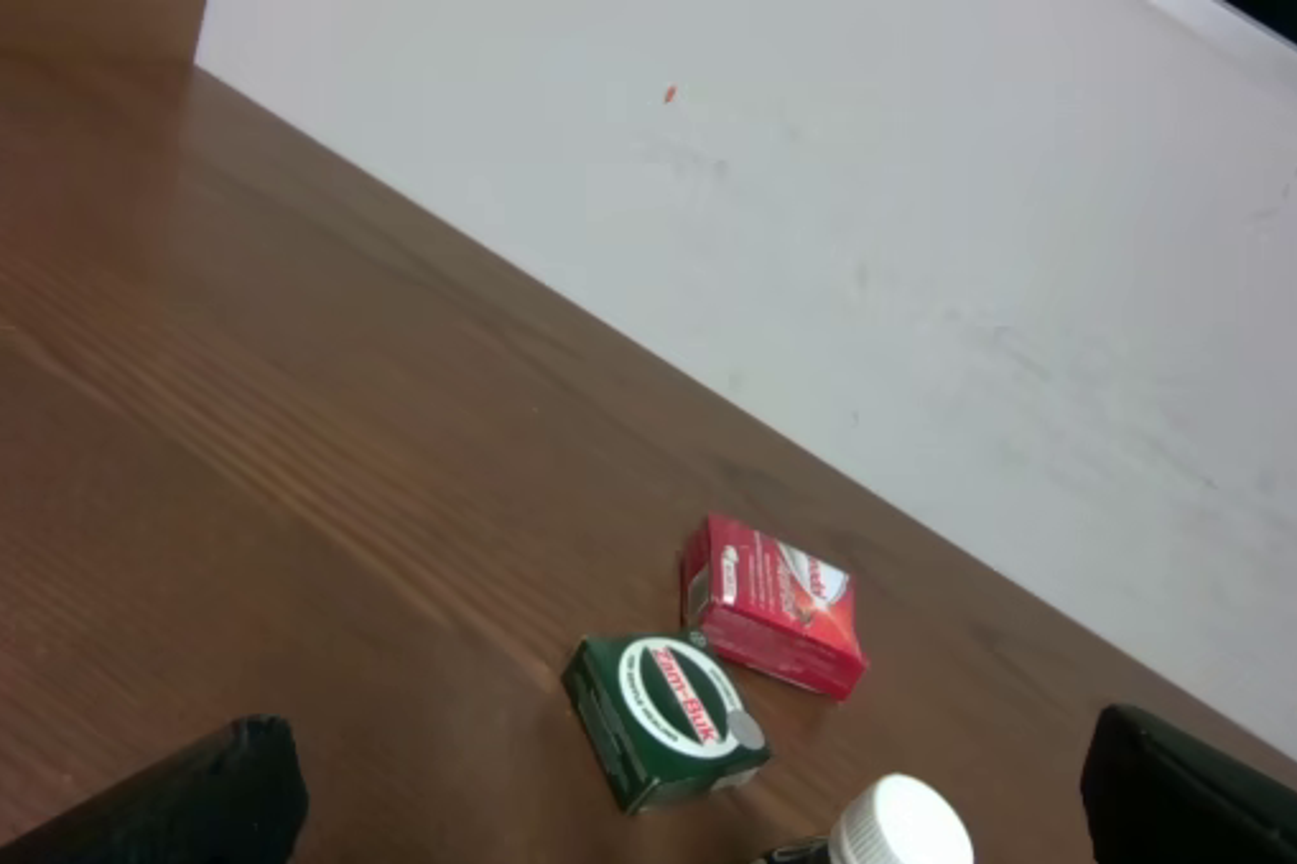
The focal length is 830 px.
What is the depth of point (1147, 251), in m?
0.524
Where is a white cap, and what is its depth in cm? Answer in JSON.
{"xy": [898, 844], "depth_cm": 19.2}
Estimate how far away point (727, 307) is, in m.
0.612
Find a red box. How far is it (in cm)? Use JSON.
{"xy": [765, 597], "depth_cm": 38.4}
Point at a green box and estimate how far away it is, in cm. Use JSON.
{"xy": [676, 737], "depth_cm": 30.1}
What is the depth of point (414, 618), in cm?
32.2
